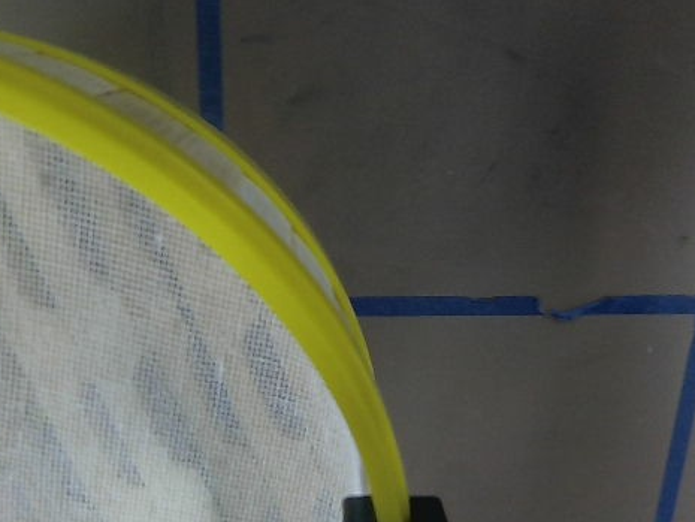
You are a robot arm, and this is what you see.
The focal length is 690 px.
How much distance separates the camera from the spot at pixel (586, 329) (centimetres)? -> Estimated at 33.8 centimetres.
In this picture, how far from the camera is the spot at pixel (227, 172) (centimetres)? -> I'd say 13.0 centimetres.
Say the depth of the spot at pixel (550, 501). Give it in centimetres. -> Roughly 36.6 centimetres.
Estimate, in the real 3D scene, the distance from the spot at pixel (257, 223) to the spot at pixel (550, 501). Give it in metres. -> Around 0.306 metres, point to point.
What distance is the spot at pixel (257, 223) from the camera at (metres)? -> 0.121 metres.
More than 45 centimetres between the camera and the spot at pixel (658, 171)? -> No.
